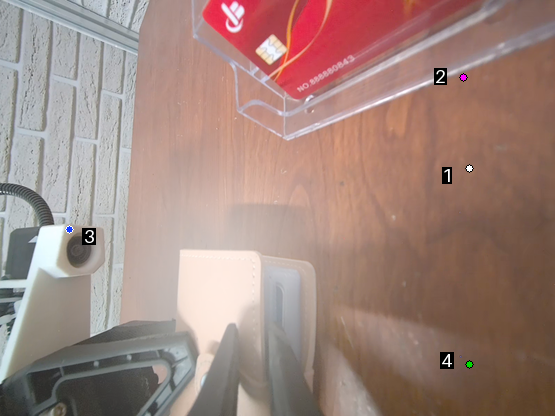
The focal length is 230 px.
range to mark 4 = 6.5 centimeters
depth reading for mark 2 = 6.8 centimeters
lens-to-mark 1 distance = 6.7 centimeters
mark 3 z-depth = 11.4 centimeters
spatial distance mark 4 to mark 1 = 4.7 centimeters
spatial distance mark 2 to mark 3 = 17.3 centimeters
